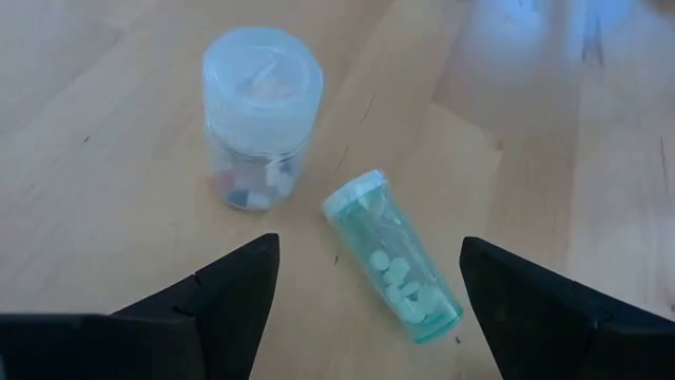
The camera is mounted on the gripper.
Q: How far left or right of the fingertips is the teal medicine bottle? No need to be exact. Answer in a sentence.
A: The sideways correction needed to align the end effector with the teal medicine bottle is 1 cm to the right.
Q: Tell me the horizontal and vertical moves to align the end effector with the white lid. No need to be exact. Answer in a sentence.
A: You point straight at the white lid after moving 3 cm to the left and 4 cm up.
